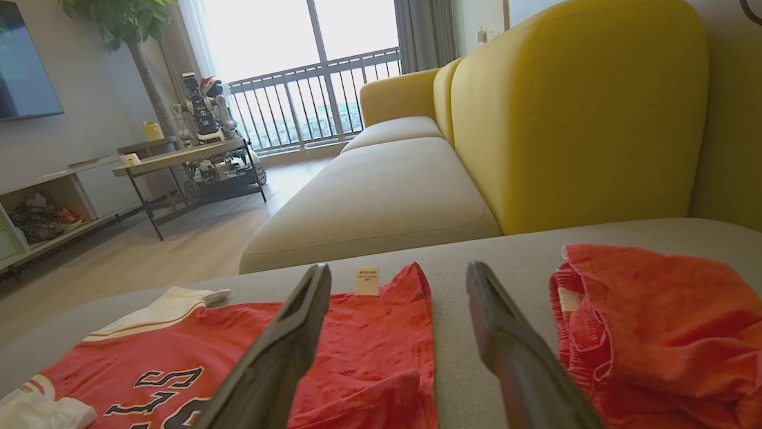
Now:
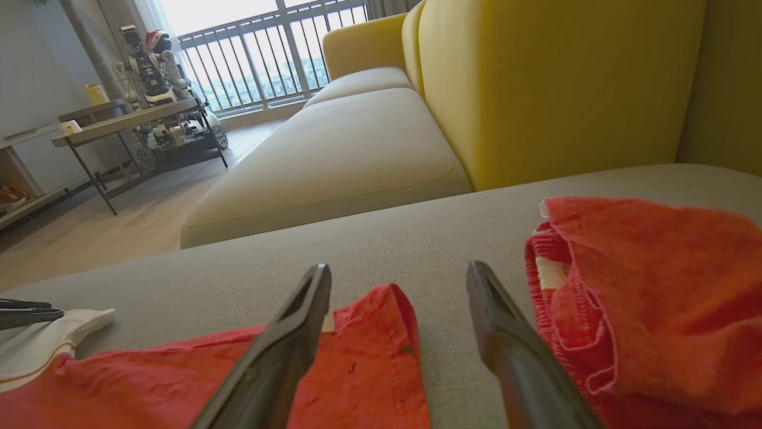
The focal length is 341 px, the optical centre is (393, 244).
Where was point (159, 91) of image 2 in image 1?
[209, 131]
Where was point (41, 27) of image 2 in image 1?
[110, 70]
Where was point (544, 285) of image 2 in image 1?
[564, 308]
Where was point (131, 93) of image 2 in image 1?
[184, 131]
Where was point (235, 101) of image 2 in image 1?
[275, 141]
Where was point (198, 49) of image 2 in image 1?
[245, 94]
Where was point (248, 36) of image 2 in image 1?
[291, 85]
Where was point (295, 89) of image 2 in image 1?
[330, 132]
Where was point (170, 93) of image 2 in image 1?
[219, 133]
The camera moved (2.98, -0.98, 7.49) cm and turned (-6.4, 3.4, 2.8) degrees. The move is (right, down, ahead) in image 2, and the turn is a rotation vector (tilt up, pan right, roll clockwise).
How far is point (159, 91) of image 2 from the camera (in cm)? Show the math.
In image 1: (209, 131)
Lens distortion: small
With the camera's turn undone = (209, 131) rotated by (6.4, -3.4, -2.8) degrees = (166, 92)
Parallax in x = 166 - 159 = 7 px, too small to triangulate
Depth by eye ≈ 251.7 cm
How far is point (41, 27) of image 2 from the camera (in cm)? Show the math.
In image 1: (110, 70)
Lens distortion: too large to triangulate
Depth by eye ≈ 241.1 cm
